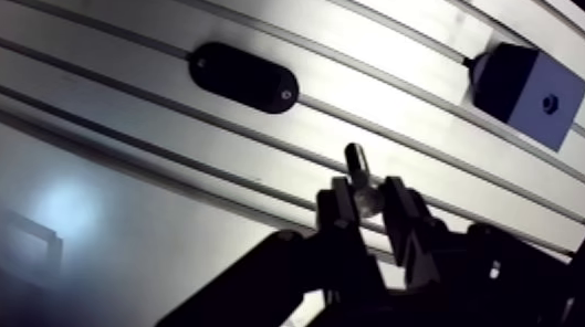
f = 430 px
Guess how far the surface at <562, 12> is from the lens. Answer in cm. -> 37.3
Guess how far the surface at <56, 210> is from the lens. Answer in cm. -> 41.2
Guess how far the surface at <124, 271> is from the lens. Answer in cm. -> 44.4
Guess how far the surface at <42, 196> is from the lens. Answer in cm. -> 40.5
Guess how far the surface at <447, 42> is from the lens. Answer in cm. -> 38.2
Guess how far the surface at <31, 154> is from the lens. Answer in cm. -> 38.7
